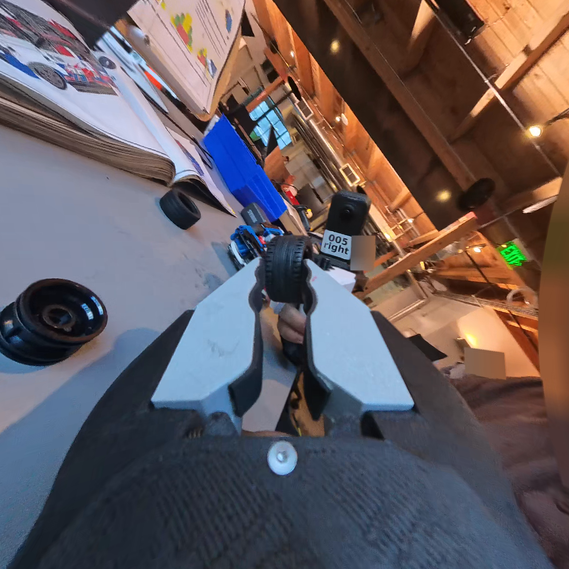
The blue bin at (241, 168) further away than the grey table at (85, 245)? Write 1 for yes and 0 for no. 1
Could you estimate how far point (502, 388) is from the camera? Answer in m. Estimated at 0.302 m.
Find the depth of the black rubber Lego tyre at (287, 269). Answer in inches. Its depth is about 5.4 in.
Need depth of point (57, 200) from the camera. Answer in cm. That's 15.8 cm.
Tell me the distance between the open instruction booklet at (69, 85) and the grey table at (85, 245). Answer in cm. roughly 16.3 cm
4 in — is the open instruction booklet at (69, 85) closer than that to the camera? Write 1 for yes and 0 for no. 0
